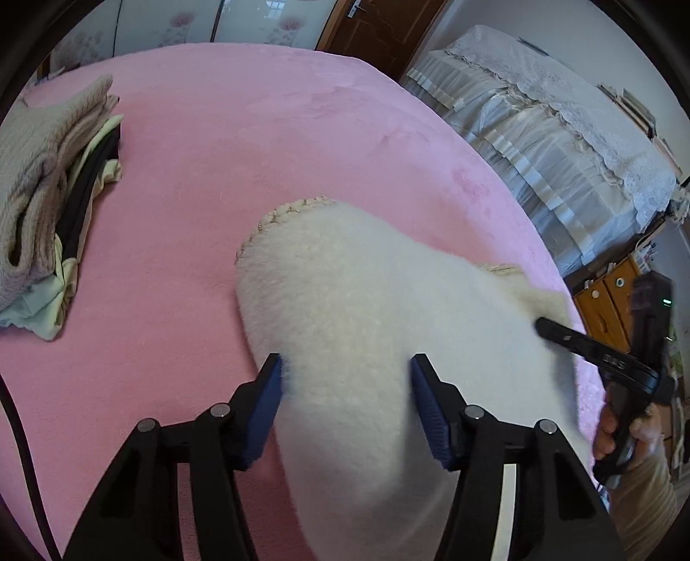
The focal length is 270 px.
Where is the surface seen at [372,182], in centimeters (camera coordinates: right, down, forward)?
(3.9, -14.5, 32.8)

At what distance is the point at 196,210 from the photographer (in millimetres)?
221

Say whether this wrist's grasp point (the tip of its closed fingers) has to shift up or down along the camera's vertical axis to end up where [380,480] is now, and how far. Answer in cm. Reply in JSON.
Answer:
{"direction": "down", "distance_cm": 4.6}

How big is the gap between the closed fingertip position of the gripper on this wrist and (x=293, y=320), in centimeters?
3.2

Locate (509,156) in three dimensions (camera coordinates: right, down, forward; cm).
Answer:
(70.0, -57.2, 84.6)

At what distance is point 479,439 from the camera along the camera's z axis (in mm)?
61

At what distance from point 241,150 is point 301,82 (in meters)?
0.401

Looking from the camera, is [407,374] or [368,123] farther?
[368,123]

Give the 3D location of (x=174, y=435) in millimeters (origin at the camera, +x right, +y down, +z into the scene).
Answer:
(-54, 46, 63)

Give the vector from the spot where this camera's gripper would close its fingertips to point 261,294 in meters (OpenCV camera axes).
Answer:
(-0.046, -0.034, 0.016)

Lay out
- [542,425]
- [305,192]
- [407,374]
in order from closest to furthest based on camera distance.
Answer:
[542,425] < [407,374] < [305,192]

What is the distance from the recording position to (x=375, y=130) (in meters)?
0.432

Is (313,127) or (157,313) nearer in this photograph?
(157,313)

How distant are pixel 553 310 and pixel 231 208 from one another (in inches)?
13.71

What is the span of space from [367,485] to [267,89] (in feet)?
2.063

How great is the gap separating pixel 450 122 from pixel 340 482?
146.9cm

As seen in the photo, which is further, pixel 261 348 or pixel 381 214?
pixel 381 214

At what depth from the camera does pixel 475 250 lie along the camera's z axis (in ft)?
1.093

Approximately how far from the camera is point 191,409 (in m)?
0.135

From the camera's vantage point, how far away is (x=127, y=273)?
0.164 meters

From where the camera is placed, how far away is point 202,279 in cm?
18.6

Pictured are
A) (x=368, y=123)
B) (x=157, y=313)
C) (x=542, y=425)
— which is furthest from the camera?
(x=368, y=123)

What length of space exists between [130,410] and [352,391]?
146 millimetres

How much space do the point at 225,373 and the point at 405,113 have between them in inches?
27.73

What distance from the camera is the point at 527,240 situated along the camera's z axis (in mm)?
435

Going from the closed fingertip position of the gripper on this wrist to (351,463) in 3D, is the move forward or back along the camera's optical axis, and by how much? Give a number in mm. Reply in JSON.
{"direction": "back", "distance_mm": 34}

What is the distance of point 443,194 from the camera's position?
38.3cm
